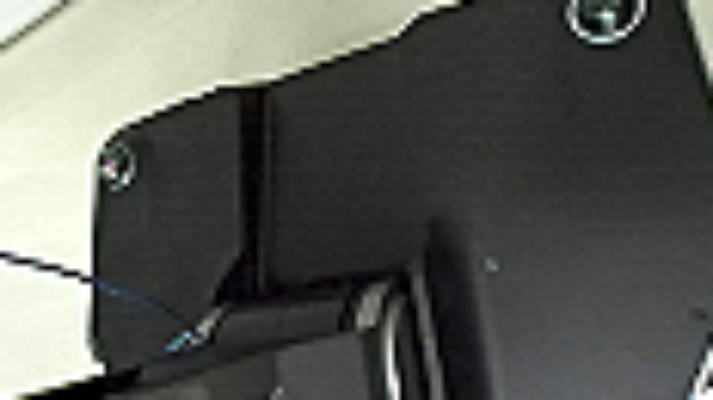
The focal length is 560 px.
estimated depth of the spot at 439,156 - 18.0 in
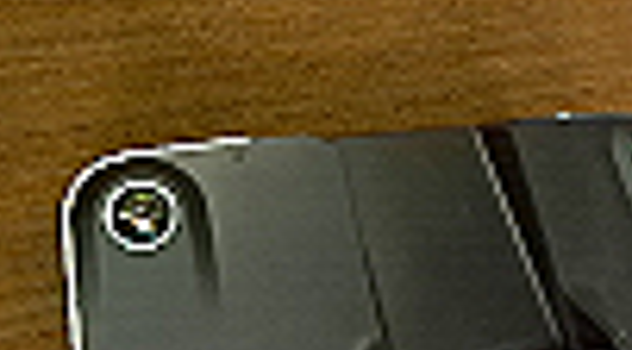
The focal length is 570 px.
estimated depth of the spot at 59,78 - 30.9 in
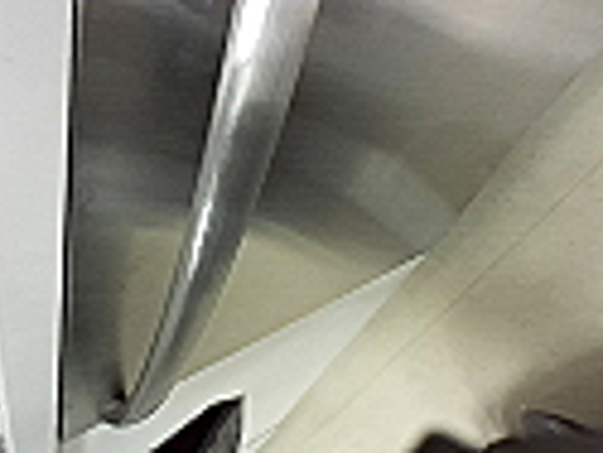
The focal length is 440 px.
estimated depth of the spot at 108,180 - 9.2 in
